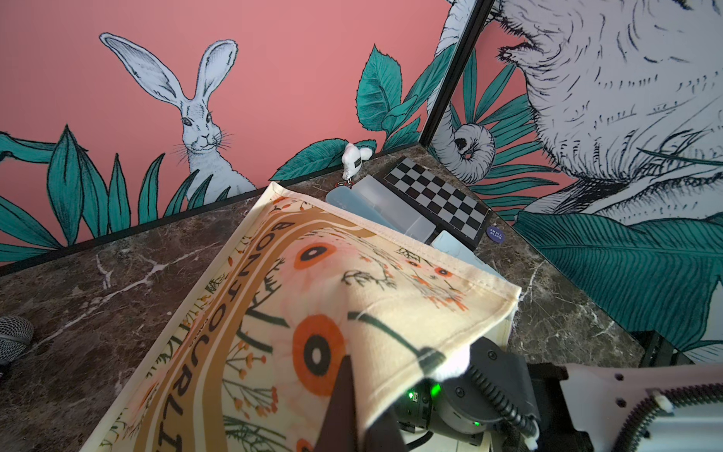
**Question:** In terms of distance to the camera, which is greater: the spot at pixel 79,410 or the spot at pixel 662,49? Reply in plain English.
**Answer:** The spot at pixel 662,49, it's more distant.

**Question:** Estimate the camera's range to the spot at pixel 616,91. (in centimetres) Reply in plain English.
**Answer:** Around 51.0 centimeters.

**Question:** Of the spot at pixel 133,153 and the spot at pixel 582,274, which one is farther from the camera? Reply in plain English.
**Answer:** The spot at pixel 582,274 is further.

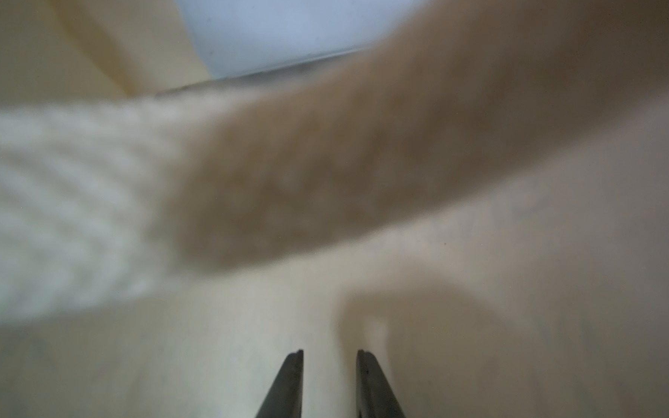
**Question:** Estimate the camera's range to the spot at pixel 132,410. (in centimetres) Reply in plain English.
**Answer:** Around 13.8 centimeters.

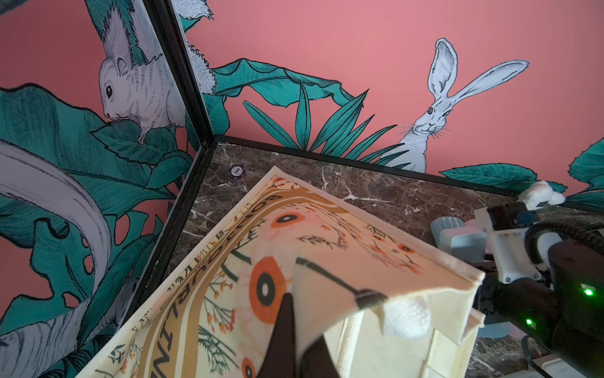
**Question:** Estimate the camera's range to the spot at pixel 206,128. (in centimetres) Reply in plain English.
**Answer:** Around 54.7 centimeters.

